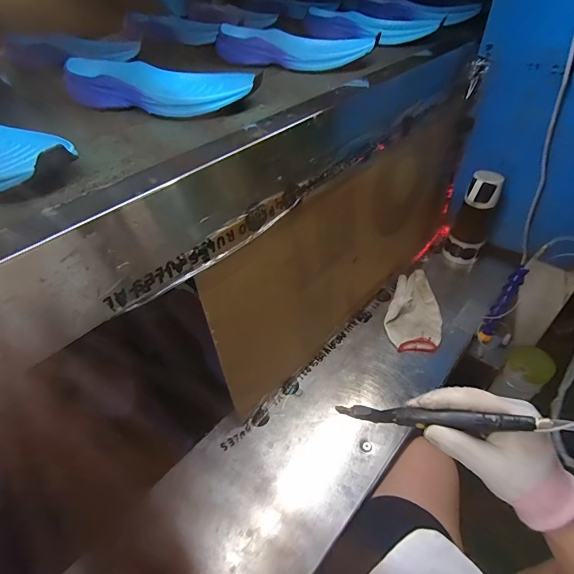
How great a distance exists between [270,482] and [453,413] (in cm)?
32.2

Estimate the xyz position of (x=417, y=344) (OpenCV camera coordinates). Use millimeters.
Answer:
(240, 105, 671)

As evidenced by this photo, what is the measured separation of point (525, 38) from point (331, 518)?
82.7 centimetres

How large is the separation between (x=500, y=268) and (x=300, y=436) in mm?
599

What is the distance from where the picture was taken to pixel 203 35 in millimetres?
702

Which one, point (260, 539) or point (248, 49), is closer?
point (260, 539)

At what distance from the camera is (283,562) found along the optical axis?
1.473 ft

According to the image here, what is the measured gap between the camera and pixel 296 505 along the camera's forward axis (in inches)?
19.20

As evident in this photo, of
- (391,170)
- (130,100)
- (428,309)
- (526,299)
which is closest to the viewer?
(130,100)

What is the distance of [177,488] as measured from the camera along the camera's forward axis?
0.53m

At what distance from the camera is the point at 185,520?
50.0 centimetres

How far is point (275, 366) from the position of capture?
2.004 feet

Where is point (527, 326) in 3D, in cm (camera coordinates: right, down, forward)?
(60.4, 9.8, 91.5)

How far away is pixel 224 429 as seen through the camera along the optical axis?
0.58m

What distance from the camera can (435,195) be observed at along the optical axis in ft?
2.72

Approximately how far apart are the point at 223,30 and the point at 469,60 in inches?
17.72

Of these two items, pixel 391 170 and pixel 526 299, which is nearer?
pixel 391 170

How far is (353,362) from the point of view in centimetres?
65.6

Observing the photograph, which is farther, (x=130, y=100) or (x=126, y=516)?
(x=126, y=516)

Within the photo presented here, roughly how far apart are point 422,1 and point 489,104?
0.31 meters

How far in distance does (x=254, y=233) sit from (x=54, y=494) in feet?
1.45

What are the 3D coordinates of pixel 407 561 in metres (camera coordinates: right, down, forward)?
(0.110, 0.251, 0.334)

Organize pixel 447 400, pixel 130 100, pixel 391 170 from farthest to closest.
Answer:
1. pixel 391 170
2. pixel 130 100
3. pixel 447 400
